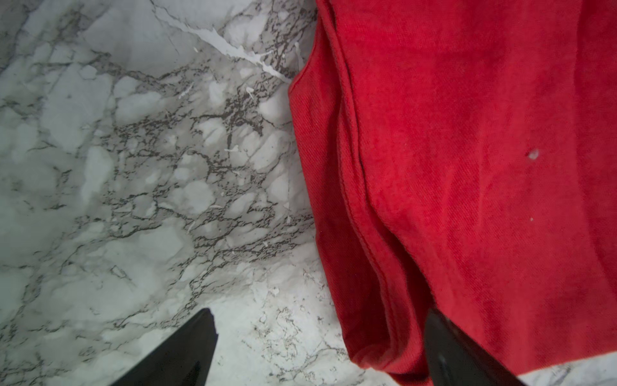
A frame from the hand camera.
lateral offset of the red cloth at (435, 91) from the gripper fingers?
Answer:
0.073 metres right
Project the fingertip-to-red cloth at (435, 91) vector onto the approach axis: how long is it?
Answer:
0.080 metres
Teleop check: in the wrist view, should I jog up or down to line up with the red cloth at (435, 91), and how far?
Answer:
0.082 metres up
